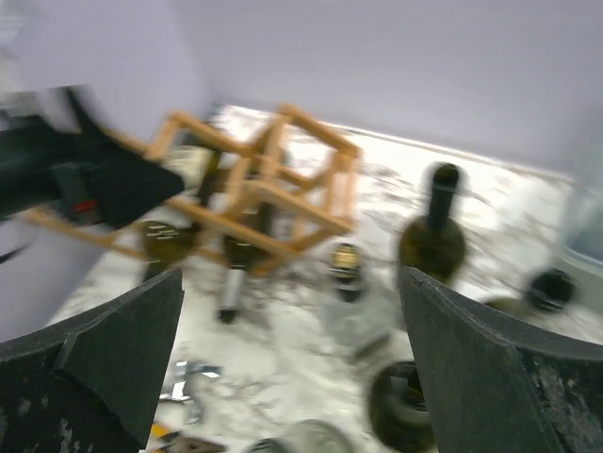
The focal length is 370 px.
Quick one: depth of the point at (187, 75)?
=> The point at (187, 75) sits about 0.787 m away.
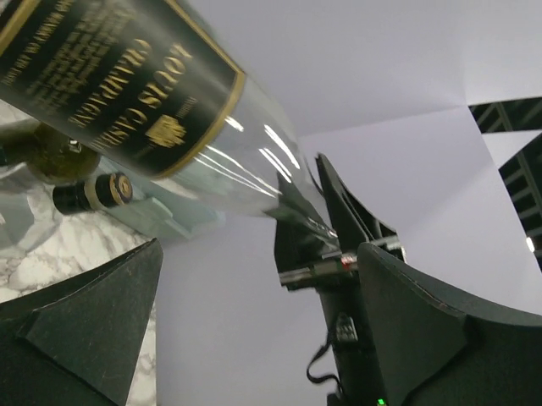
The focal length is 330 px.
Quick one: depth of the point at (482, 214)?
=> The point at (482, 214) sits about 0.805 m away.
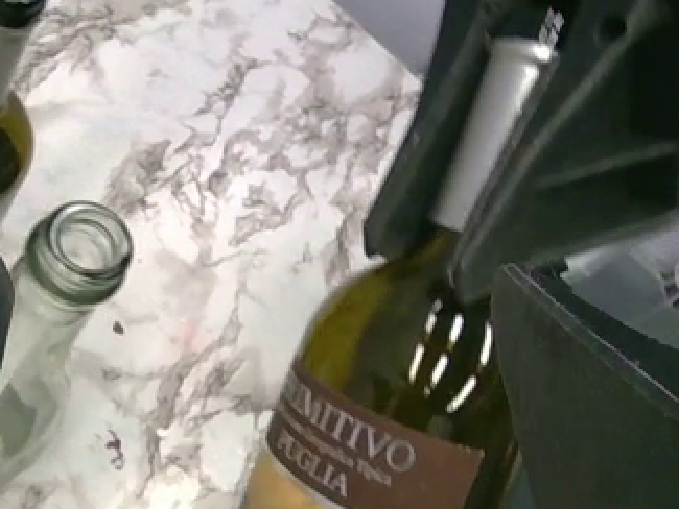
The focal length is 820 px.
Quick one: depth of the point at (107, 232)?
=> The point at (107, 232) sits about 0.248 m away.
